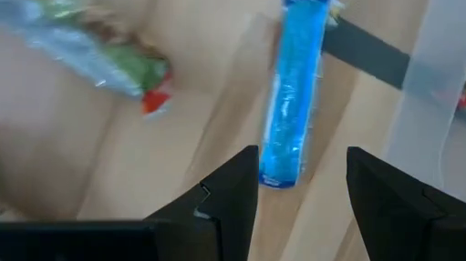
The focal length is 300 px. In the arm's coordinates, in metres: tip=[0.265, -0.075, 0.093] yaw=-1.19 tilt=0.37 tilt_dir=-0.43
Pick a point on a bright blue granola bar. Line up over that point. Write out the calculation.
Bright blue granola bar: pixel (295, 85)
Spot straight below the gripper: (254, 122)
Error right in the picture ~ 0.020 m
Error up in the picture ~ 0.025 m
Picture right, in the arm's axes = (cos(yaw), sin(yaw)) = (cos(-1.19), sin(-1.19)) = (0.372, -0.928)
Picture up, in the arm's axes = (-sin(yaw), cos(yaw)) = (0.928, 0.372)
Move = error right * picture right + error up * picture up = 0.020 * (0.372, -0.928) + 0.025 * (0.928, 0.372) = (0.031, -0.009) m
New position = tip + move = (0.265, -0.075) + (0.031, -0.009) = (0.296, -0.084) m
Length of the move = sqrt(0.031**2 + (-0.009)**2) = 0.032 m
Lined up to begin with (within 0.02 m)? 0.032 >= 0.02, so no
